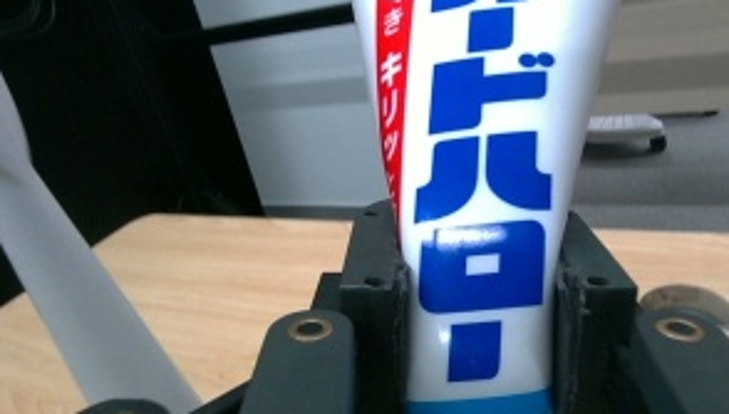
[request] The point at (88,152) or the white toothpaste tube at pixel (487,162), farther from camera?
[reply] point at (88,152)
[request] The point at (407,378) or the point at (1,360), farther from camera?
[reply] point at (1,360)
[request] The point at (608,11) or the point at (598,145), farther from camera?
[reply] point at (598,145)
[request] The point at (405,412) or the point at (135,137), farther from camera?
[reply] point at (135,137)
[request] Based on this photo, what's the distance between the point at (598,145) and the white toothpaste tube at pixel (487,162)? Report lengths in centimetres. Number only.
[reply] 182.8
